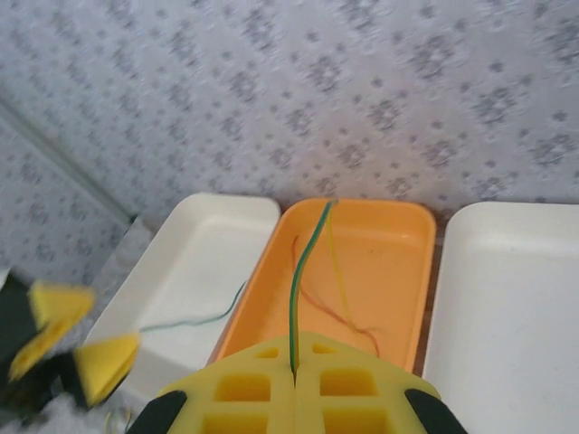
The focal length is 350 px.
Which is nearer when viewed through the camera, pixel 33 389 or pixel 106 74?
pixel 33 389

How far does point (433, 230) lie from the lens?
18.92 inches

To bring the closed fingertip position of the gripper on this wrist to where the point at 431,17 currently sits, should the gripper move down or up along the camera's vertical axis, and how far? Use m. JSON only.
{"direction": "up", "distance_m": 0.219}

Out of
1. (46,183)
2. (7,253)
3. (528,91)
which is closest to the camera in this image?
(528,91)

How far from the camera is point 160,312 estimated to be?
66.3 centimetres

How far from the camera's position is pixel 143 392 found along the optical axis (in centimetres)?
53.3

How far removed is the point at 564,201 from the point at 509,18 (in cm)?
25.2

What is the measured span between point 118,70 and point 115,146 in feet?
0.70

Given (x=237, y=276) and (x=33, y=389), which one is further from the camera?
(x=237, y=276)

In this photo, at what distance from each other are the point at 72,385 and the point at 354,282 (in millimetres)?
381

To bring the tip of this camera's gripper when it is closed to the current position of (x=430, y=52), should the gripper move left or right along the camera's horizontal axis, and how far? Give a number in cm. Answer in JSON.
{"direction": "right", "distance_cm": 13.7}

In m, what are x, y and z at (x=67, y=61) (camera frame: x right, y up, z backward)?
(-0.344, 0.240, -0.538)

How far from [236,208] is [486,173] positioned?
1.444ft

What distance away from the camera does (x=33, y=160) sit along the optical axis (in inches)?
29.36

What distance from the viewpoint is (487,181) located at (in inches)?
17.76

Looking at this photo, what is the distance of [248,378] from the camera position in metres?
0.07

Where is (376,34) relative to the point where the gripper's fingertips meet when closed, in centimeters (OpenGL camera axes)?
(8.5, 21.8, -25.7)

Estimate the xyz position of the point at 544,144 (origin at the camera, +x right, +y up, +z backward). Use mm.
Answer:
(278, 80, -383)

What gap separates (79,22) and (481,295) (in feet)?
2.14

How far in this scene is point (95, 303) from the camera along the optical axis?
0.75m

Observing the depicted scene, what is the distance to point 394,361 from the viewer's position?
0.46 meters

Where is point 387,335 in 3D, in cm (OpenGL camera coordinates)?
(13.3, -16.2, -48.2)

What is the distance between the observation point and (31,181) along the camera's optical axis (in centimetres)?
74.5

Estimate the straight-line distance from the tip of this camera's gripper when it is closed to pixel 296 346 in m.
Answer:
0.01

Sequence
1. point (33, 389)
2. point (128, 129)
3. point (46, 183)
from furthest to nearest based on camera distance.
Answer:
point (46, 183)
point (128, 129)
point (33, 389)

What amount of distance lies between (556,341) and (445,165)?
0.24 meters

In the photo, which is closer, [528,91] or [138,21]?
[528,91]
